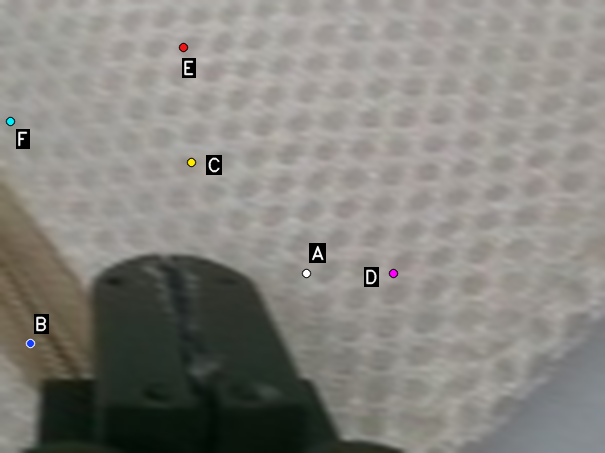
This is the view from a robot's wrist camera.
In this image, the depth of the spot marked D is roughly 10 cm.
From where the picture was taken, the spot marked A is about 10 cm away.
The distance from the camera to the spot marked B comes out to 9 cm.
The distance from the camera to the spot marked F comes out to 11 cm.
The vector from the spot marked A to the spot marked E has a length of 3 cm.
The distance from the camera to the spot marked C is 10 cm.
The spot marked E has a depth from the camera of 11 cm.
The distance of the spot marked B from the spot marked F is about 3 cm.
